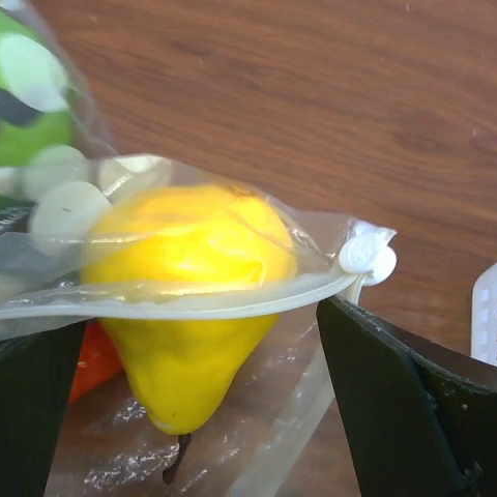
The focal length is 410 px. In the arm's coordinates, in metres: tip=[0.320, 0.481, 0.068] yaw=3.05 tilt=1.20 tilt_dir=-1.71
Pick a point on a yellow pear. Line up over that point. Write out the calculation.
Yellow pear: pixel (186, 281)
Going straight down, the gripper lands at: (200, 303)
Error right in the picture ≈ -0.007 m
Error up in the picture ≈ -0.001 m
Picture right, in the arm's axes = (cos(yaw), sin(yaw)) = (cos(3.05), sin(3.05)) = (-0.996, 0.091)
Picture up, in the arm's axes = (-sin(yaw), cos(yaw)) = (-0.091, -0.996)
Move = error right · picture right + error up · picture up = -0.007 · (-0.996, 0.091) + (-0.001) · (-0.091, -0.996) = (0.007, 0.000) m
Goal = tip + move = (0.320, 0.481) + (0.007, 0.000) = (0.327, 0.481) m
Distance to move = √(0.007² + 0.000²) = 0.007 m
Lined up before the move (within 0.02 m)? 0.007 < 0.02, so yes
